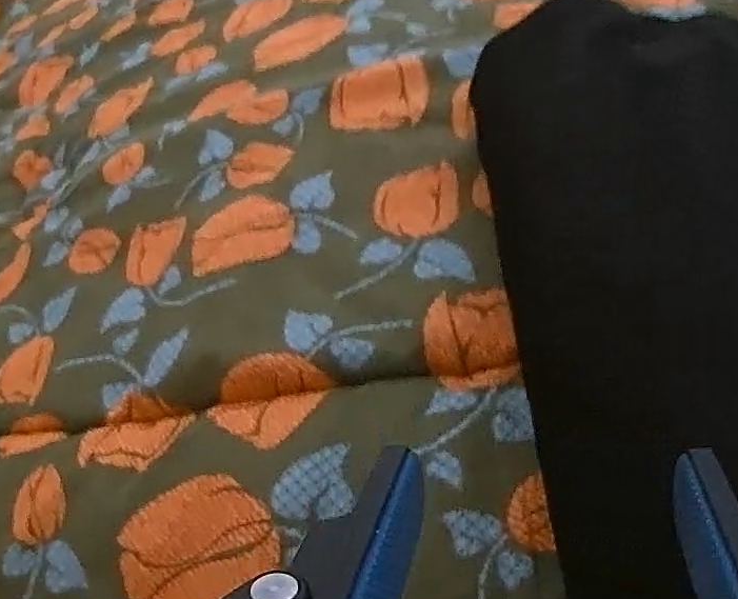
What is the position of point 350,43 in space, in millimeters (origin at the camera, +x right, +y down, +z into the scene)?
(-16, -138, 338)

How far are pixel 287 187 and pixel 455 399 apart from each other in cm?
12.6

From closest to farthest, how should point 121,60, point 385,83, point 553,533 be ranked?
point 553,533 < point 385,83 < point 121,60

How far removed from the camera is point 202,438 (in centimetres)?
21.0

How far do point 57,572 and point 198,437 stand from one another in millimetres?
74

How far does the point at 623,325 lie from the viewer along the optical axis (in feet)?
0.558

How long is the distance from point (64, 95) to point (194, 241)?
0.246 m

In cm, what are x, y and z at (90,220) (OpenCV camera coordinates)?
(-14.6, -3.9, 31.3)

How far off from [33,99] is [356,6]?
0.263 m

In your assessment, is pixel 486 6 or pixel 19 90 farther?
pixel 19 90

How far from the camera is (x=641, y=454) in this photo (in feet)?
0.486

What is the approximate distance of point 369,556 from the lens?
0.089m

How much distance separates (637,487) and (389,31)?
27.8cm

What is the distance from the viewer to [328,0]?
1.250ft

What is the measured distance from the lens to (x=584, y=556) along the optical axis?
14.4cm

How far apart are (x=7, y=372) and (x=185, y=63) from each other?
220mm

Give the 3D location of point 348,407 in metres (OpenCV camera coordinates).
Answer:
(-0.007, 0.034, 0.205)

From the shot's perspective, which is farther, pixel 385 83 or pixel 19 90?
pixel 19 90

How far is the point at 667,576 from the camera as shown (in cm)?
12.8

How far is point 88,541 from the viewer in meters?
0.197

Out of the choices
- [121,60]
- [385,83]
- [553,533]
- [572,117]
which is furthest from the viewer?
[121,60]

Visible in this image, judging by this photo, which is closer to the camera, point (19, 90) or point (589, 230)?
point (589, 230)

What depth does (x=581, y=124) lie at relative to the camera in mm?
214
